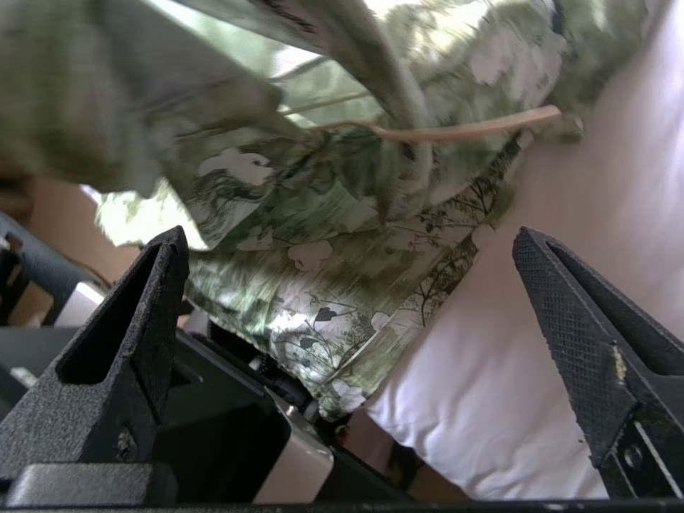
The distance from the camera to the spot at pixel (620, 103) is 37.3 centimetres.
The distance from the camera to the spot at pixel (26, 350) is 31.1 centimetres.
The distance from the camera to the spot at pixel (653, 278) is 37.6 centimetres.
The distance from the camera to the spot at pixel (414, 398) is 44.9 centimetres.
